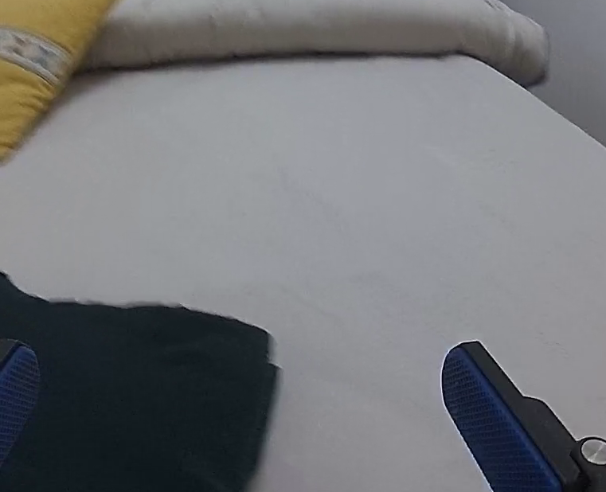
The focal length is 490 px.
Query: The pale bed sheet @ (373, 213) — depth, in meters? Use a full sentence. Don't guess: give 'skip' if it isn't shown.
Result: Seen from the camera, the pale bed sheet @ (373, 213) lies at a depth of 0.580 meters.
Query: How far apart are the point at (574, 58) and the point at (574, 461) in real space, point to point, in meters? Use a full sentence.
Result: As the crow flies, the point at (574, 58) to the point at (574, 461) is 1.933 meters.
